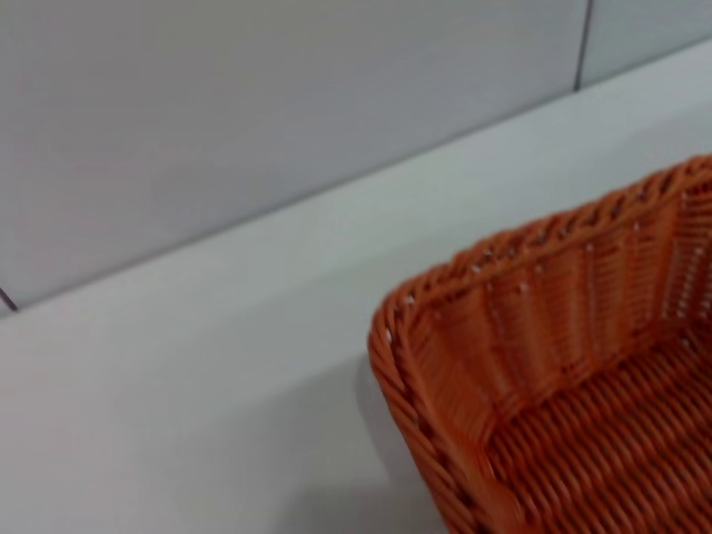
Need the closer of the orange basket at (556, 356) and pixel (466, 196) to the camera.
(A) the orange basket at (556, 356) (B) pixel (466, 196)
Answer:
(A) the orange basket at (556, 356)
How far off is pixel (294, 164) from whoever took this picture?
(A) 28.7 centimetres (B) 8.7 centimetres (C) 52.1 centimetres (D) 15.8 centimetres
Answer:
(C) 52.1 centimetres
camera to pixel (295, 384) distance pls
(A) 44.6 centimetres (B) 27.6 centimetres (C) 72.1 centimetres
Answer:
(A) 44.6 centimetres
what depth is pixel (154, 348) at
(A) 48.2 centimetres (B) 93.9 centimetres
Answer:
(A) 48.2 centimetres
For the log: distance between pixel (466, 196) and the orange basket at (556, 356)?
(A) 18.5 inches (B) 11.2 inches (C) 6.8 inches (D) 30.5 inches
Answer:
(C) 6.8 inches
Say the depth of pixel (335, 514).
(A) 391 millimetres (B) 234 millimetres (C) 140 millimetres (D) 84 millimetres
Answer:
(A) 391 millimetres
